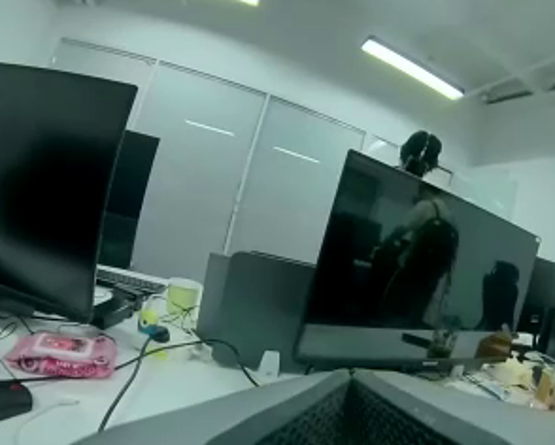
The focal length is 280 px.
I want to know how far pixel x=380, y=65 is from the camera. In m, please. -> 3.17
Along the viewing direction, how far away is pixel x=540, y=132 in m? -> 2.39
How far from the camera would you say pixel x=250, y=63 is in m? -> 2.99
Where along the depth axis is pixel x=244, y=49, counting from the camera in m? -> 2.97
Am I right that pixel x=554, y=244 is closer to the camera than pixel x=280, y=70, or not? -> Yes
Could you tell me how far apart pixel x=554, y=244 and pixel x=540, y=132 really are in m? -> 1.43
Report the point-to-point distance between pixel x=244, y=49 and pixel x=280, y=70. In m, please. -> 0.47
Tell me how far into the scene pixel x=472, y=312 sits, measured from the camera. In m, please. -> 0.52
